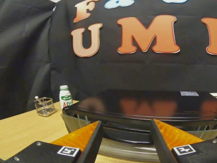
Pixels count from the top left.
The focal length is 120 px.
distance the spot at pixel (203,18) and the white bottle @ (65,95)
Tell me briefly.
About 0.936 m, straight-line.
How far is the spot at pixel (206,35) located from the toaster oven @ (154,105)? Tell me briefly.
0.614 m
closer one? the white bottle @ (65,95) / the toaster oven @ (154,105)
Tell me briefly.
The toaster oven, I think.
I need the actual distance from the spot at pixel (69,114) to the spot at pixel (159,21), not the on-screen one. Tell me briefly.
roughly 0.709 m
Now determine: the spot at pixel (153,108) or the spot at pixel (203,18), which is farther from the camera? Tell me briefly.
Probably the spot at pixel (203,18).
